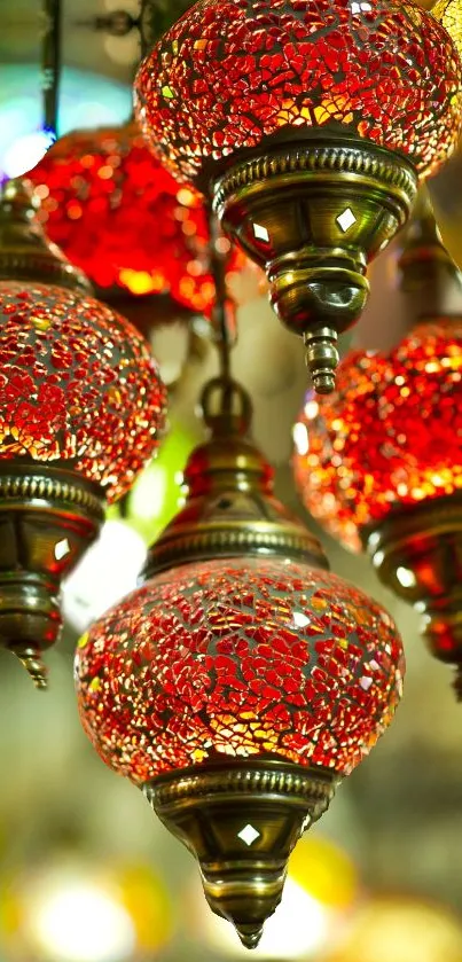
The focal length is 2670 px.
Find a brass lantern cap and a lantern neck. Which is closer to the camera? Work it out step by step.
Brass lantern cap: pixel (316, 228), depth ≈ 119.9 cm
Lantern neck: pixel (231, 498), depth ≈ 148.9 cm
Comparison: 119.9 < 148.9
Closer to the camera: brass lantern cap
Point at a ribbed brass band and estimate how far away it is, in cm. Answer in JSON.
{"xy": [319, 165], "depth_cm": 118.9}
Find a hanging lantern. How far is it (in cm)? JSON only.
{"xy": [236, 673], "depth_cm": 128.7}
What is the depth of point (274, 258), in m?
1.213
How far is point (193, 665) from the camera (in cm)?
129.3
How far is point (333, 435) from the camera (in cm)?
147.8
